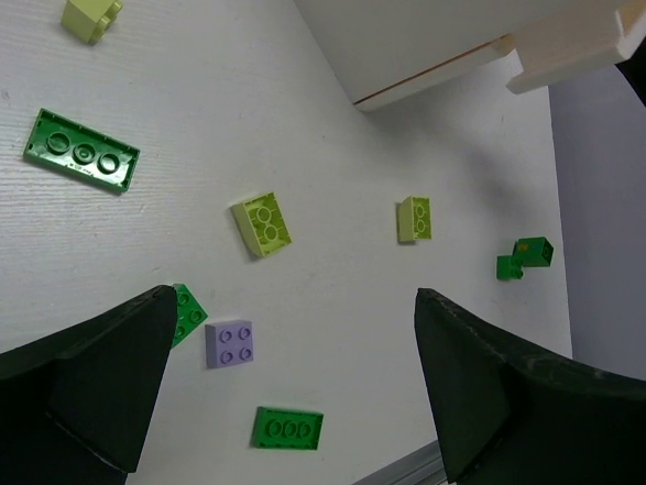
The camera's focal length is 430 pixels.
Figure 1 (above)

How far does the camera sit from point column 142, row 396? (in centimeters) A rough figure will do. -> It's roughly 12 cm from the lens.
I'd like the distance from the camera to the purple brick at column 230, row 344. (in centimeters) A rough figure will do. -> 33 cm, roughly.
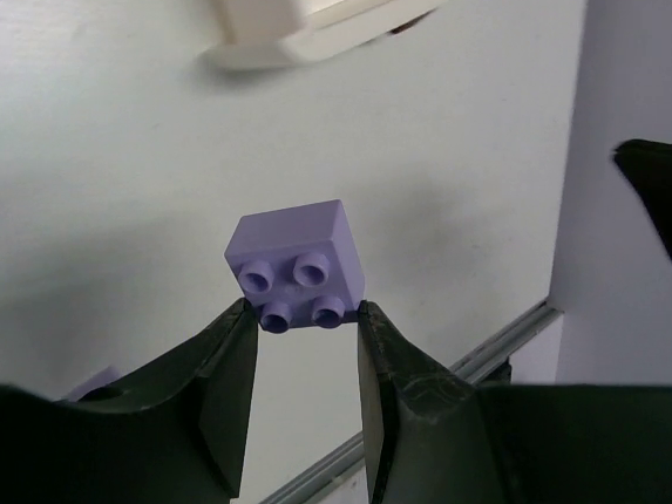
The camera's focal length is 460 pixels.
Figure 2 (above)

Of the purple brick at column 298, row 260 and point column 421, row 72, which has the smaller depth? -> I'd say the purple brick at column 298, row 260.
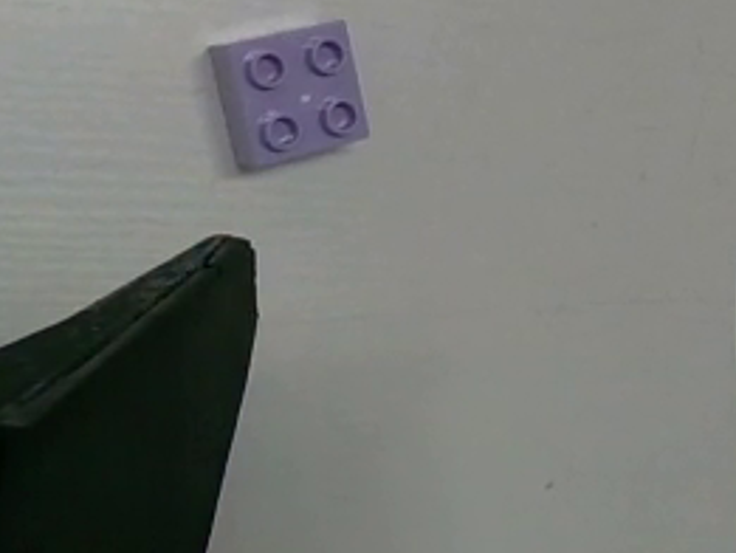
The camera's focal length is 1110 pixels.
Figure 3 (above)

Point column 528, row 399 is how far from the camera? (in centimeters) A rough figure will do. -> It's 34 cm away.
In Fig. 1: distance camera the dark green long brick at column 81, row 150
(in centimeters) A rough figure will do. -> About 28 cm.
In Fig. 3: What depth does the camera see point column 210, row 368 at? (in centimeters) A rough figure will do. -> About 14 cm.
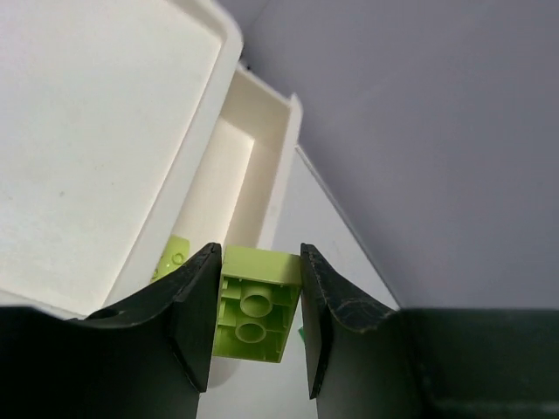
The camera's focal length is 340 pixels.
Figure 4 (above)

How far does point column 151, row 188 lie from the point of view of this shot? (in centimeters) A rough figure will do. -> The camera is 21 cm from point column 151, row 188.
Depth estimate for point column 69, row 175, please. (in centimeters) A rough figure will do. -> Estimated at 19 cm.
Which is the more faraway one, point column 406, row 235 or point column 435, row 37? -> The farther one is point column 406, row 235.
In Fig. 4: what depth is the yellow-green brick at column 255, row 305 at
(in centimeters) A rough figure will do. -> Its depth is about 14 cm.
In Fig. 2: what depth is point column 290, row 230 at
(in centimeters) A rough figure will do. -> Point column 290, row 230 sits about 13 cm away.
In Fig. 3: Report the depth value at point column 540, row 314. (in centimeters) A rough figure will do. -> 34 cm from the camera.
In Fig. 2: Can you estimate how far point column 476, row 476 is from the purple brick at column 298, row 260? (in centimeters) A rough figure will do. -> It's about 8 cm.
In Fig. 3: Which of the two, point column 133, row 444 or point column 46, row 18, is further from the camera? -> point column 46, row 18
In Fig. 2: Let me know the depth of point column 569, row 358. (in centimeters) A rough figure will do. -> It's roughly 79 cm from the lens.
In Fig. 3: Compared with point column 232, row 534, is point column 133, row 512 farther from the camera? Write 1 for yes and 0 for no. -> 0
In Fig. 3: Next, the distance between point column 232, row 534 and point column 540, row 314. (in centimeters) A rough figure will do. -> Estimated: 11 cm.
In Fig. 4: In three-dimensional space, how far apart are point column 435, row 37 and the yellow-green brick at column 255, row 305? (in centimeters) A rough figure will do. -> It's about 50 cm.
